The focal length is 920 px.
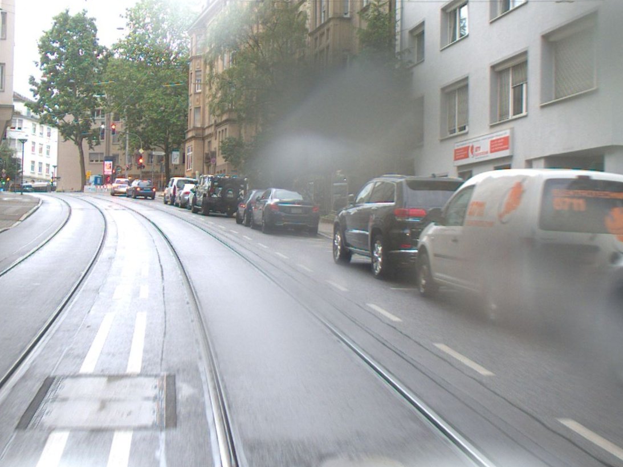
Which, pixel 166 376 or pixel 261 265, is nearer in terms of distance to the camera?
pixel 166 376

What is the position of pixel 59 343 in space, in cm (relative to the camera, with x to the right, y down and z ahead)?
(-254, 106, 921)

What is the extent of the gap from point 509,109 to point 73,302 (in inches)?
787

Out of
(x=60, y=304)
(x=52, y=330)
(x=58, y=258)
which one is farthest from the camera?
(x=58, y=258)

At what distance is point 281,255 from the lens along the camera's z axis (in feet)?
69.2

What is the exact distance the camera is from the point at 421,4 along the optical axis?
37.1 metres

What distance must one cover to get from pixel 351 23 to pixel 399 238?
33.1 meters

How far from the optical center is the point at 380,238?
53.4 ft

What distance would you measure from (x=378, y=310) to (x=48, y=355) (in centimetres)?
482

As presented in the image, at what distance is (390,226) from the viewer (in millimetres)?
15718

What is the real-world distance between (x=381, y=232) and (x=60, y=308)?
665cm

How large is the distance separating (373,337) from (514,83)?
2097 centimetres

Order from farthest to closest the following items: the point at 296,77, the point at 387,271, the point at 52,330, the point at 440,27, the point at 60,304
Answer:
the point at 296,77, the point at 440,27, the point at 387,271, the point at 60,304, the point at 52,330

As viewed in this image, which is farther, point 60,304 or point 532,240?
point 60,304

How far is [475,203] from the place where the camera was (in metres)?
12.2

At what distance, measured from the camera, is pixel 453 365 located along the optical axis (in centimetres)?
847

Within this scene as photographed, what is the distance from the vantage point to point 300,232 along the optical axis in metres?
31.3

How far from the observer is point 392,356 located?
8.72 metres

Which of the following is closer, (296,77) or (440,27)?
(440,27)

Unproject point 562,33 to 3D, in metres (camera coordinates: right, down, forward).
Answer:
(6.69, -5.09, 24.88)

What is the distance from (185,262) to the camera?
60.3 ft

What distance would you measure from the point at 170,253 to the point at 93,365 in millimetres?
12331

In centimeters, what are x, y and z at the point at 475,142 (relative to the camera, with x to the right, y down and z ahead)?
(548, -294, 3123)
